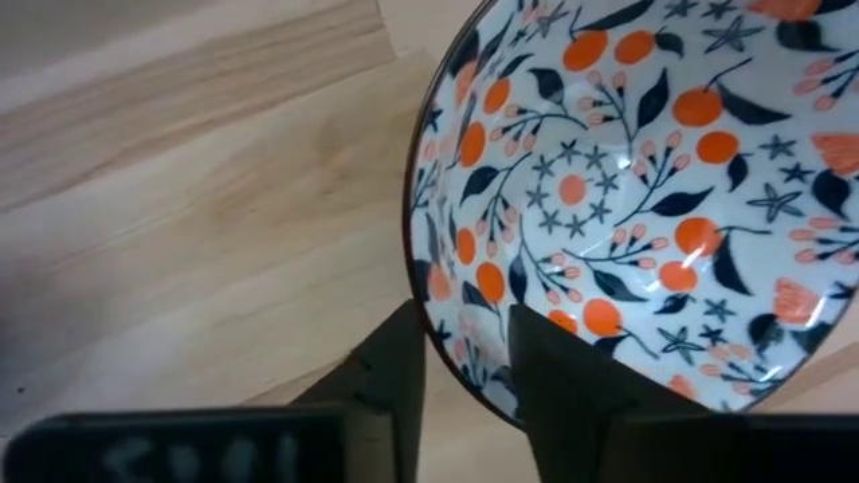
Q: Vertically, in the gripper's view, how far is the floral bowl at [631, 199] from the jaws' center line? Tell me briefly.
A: Estimate: 0.022 m up.
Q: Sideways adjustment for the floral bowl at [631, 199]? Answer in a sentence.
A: My estimate is 0.052 m right.
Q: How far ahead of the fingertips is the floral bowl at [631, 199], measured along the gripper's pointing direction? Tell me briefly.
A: Close to 0.037 m.
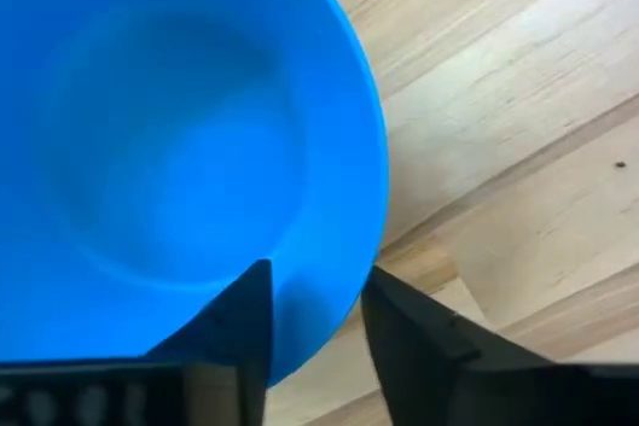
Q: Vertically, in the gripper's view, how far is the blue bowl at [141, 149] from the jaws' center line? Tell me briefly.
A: Estimate: 0.031 m up.
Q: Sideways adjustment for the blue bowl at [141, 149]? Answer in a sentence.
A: My estimate is 0.057 m left.
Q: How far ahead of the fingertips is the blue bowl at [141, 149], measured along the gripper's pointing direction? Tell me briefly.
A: Close to 0.030 m.
